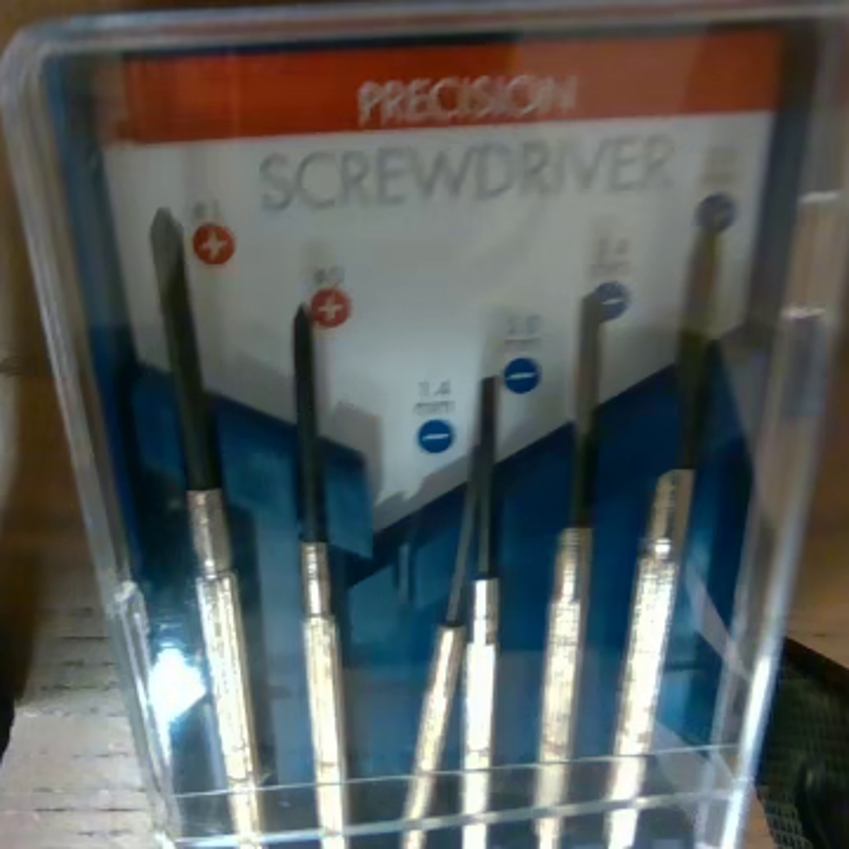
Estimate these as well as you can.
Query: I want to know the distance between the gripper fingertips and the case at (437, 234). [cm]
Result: 5.7 centimeters
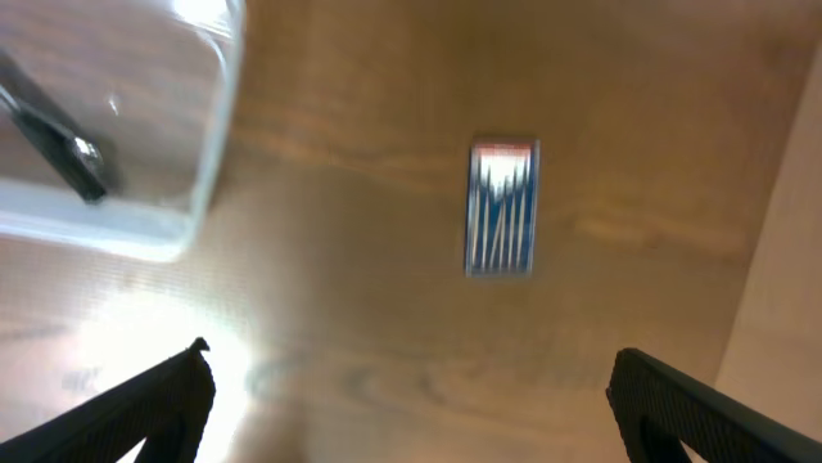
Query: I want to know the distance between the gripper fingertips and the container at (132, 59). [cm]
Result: 36.1 centimeters
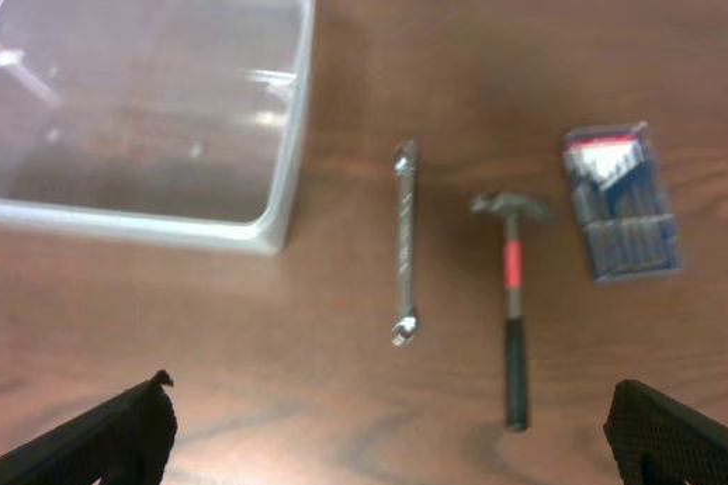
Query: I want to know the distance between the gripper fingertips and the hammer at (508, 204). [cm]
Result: 30.2 centimeters
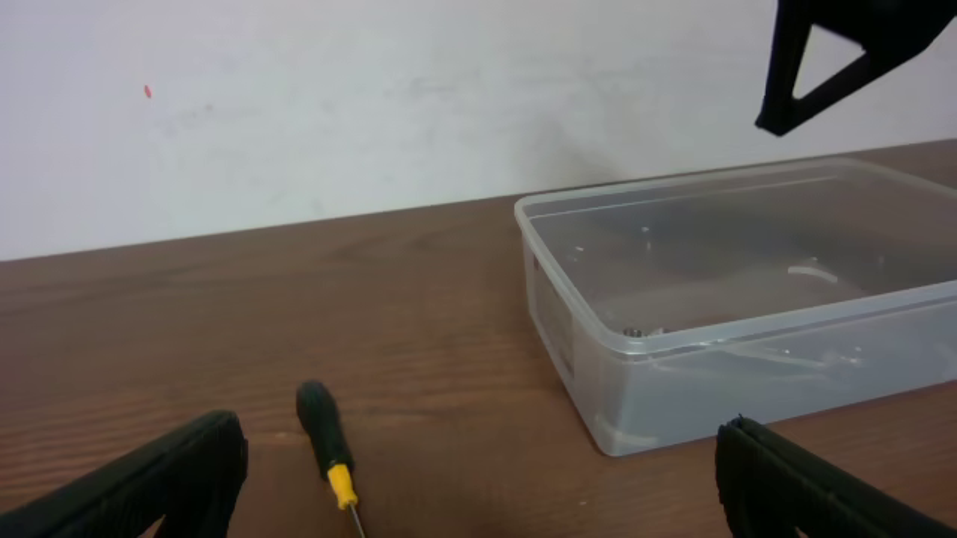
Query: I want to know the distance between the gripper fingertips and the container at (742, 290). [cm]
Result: 39.8 centimeters
